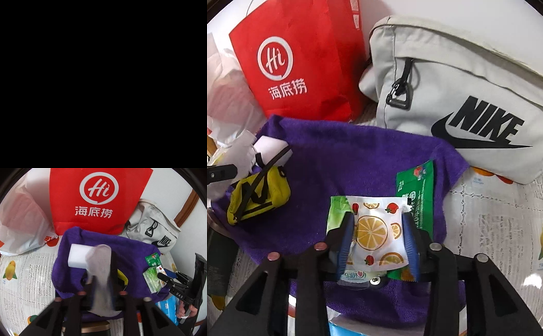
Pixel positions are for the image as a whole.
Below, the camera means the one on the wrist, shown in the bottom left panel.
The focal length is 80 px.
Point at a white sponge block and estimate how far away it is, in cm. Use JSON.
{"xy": [79, 257], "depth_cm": 16.6}
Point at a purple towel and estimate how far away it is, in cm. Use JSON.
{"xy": [129, 252], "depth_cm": 25.8}
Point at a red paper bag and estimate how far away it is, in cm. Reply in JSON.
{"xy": [98, 197], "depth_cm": 14.3}
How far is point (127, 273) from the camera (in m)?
0.216
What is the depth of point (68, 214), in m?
0.168
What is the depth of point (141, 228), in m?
0.243
